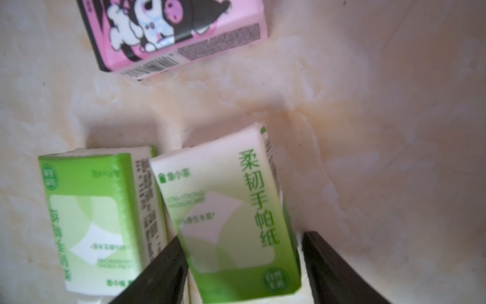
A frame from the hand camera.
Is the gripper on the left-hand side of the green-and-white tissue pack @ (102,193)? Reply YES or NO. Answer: NO
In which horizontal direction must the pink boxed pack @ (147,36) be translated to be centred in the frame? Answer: right
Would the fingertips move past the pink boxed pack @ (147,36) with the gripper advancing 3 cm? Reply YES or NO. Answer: YES
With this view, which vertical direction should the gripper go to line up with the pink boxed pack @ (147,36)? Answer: up
